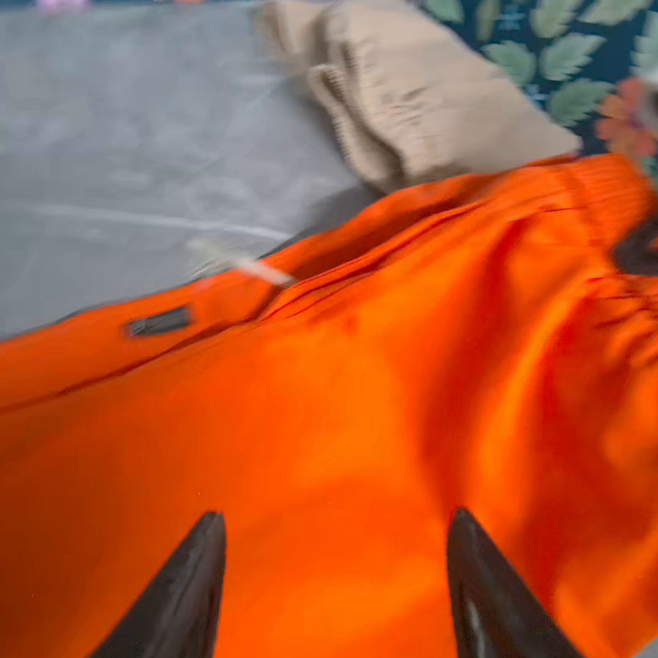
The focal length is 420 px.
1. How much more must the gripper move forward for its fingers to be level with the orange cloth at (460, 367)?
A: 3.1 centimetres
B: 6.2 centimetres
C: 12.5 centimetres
C
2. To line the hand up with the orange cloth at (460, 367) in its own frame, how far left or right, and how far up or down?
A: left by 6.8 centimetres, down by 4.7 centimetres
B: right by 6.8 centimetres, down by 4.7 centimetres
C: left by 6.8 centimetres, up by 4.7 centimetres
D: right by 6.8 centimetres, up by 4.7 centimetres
B
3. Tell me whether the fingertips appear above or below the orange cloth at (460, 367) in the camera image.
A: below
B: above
A
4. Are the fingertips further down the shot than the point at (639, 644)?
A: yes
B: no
B
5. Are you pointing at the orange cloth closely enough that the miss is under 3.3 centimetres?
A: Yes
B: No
B
